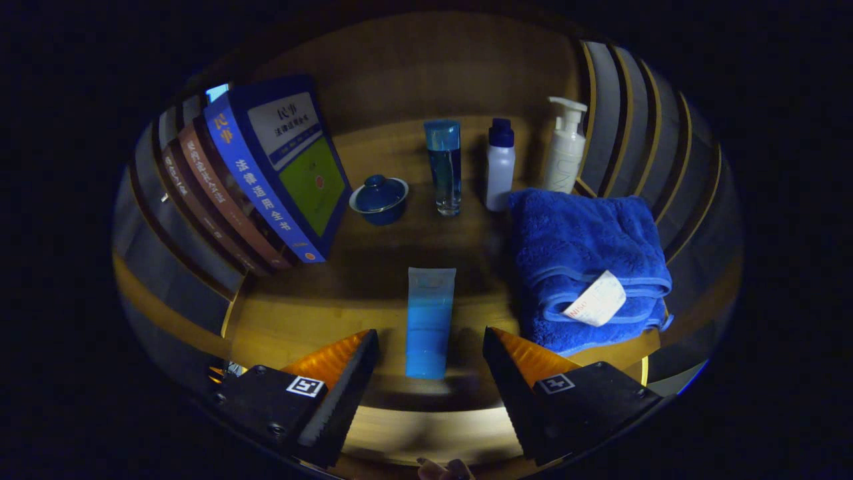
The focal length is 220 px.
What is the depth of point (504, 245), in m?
0.234
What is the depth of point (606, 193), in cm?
22.6
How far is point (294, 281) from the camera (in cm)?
23.1
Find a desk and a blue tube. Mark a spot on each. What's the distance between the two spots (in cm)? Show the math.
Desk: at (300, 319), depth ≈ 19.4 cm
Blue tube: at (428, 319), depth ≈ 17.7 cm
Offset in the image plane ≈ 14.1 cm
Depth offset = 19.4 − 17.7 = 1.7 cm
Total distance = √(offset in the image plane² + depth offset²) = √(14.1² + 1.7²) = 14.2 cm
